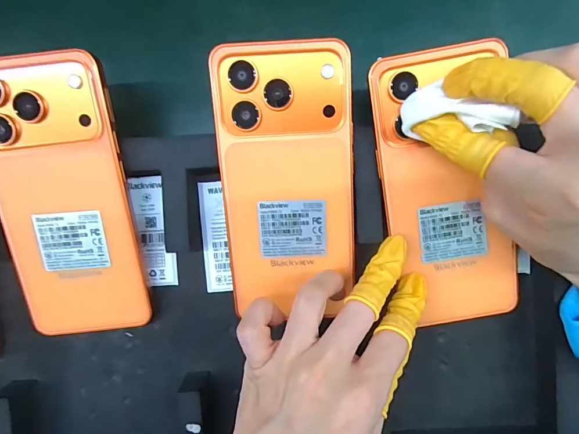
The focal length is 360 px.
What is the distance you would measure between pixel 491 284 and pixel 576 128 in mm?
114

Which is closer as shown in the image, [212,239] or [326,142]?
[326,142]

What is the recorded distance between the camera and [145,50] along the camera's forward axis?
25.0cm

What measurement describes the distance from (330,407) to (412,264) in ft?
0.318

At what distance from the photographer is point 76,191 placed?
0.716 feet

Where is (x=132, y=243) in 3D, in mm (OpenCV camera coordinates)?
(-94, 16, 221)

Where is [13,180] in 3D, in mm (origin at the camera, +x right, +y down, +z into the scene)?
(-159, -21, 215)

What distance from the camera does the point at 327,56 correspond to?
0.622 ft

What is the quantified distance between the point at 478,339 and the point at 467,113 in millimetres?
154

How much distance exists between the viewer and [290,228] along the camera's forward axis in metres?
0.215

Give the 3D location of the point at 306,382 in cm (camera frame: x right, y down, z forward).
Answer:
(0.8, 7.7, 16.8)

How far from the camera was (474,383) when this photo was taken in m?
0.237

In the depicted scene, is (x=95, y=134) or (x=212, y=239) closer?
(x=95, y=134)

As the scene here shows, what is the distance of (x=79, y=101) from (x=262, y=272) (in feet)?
0.456

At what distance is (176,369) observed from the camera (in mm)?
244

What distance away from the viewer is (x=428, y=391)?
23.8 centimetres

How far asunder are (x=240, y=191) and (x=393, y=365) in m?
0.124

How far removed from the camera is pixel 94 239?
22.0cm

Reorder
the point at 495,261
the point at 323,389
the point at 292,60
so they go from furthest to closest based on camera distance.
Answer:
1. the point at 495,261
2. the point at 292,60
3. the point at 323,389

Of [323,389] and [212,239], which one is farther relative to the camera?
[212,239]

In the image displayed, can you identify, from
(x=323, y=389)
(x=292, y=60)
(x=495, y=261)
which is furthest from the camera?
(x=495, y=261)

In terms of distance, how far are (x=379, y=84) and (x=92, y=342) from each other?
0.248 meters

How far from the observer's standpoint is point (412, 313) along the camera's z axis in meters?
0.195
